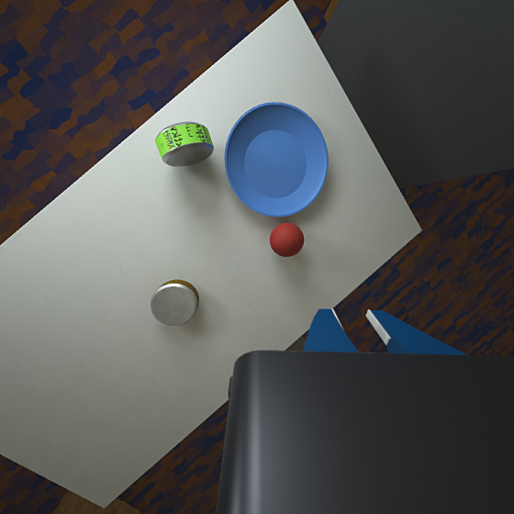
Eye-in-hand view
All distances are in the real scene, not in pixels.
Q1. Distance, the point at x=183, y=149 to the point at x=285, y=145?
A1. 0.199 meters.

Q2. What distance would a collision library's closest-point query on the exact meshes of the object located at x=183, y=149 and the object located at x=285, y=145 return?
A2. 0.021 meters.

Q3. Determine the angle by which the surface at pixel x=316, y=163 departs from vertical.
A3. 65 degrees.

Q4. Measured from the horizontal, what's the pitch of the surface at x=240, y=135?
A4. 27 degrees.

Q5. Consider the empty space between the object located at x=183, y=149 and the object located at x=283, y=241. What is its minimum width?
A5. 0.170 meters.

